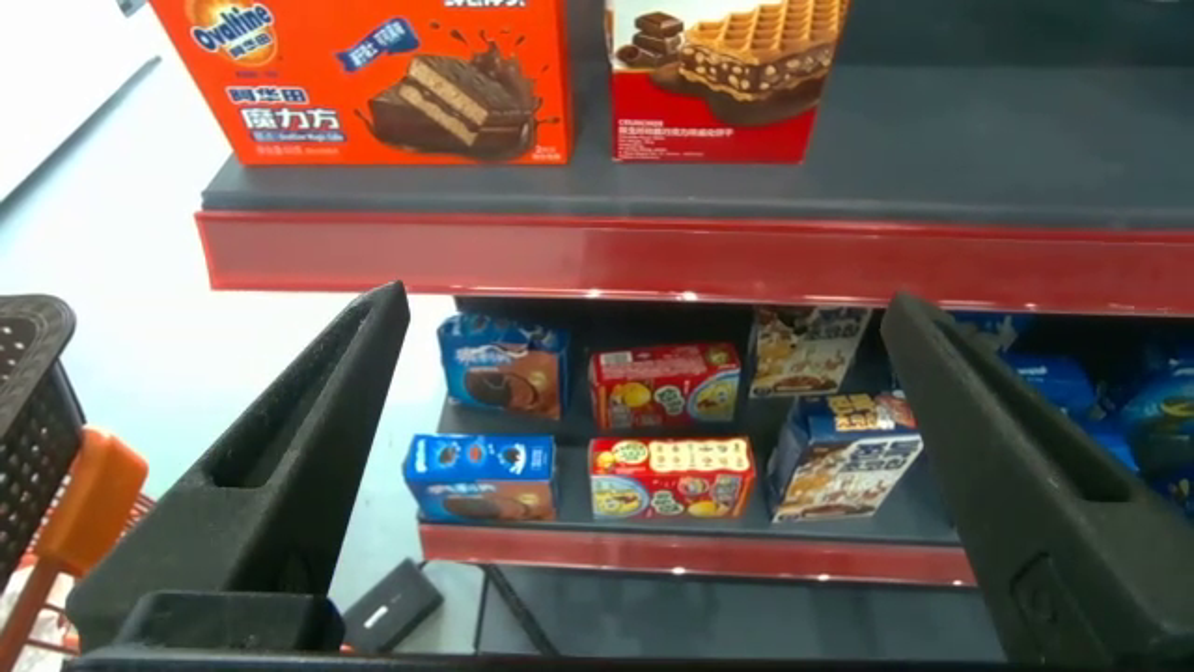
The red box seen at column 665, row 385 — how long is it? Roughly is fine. 14 cm
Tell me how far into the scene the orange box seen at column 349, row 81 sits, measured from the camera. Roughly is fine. 28 cm
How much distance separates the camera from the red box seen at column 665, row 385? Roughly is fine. 58 cm
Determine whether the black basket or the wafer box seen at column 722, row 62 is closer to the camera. the wafer box
